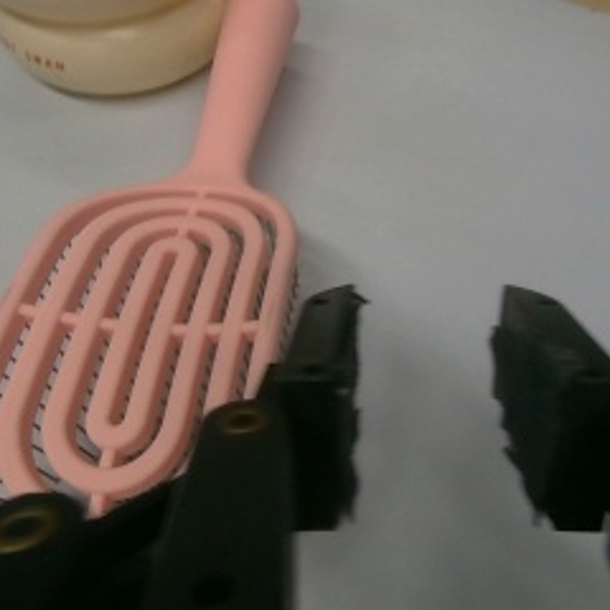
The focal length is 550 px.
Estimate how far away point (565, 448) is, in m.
0.08
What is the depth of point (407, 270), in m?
0.19
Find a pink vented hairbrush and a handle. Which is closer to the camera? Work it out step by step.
Pink vented hairbrush: pixel (133, 336), depth ≈ 13.8 cm
Handle: pixel (224, 128), depth ≈ 19.2 cm
Depths: 13.8 < 19.2
Answer: pink vented hairbrush
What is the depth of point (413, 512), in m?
0.15
